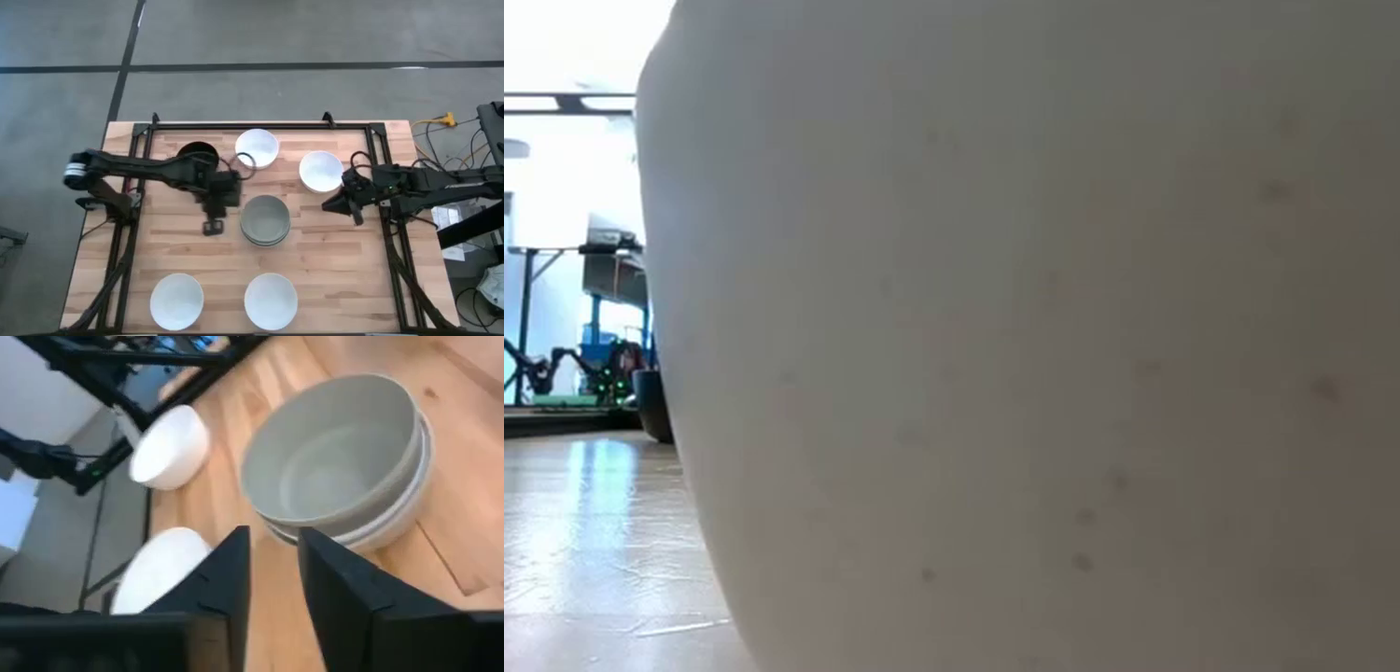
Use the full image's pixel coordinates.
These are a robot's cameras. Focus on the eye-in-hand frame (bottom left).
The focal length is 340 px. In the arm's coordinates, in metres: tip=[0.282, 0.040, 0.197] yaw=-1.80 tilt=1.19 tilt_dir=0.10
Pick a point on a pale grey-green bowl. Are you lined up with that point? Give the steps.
Pale grey-green bowl: pixel (329, 452)
Spot straight below the gripper: (455, 667)
Gap right in the picture ≈ -0.046 m
Gap up in the picture ≈ 0.216 m
Picture right, in the arm's axes = (cos(yaw), sin(yaw)) = (cos(-1.80), sin(-1.80)) = (-0.227, -0.974)
Picture up, in the arm's axes = (-sin(yaw), cos(yaw)) = (0.974, -0.227)
Move = gap right × picture right + gap up × picture up = -0.046 × (-0.227, -0.974) + 0.216 × (0.974, -0.227) = (0.221, -0.004) m
Target = tip + move = (0.282, 0.040) + (0.221, -0.004) = (0.503, 0.036) m
Length of the move = √(0.221² + (-0.004)²) = 0.221 m
Lined up (within 0.02 m)? 0.221 ≥ 0.02, so no
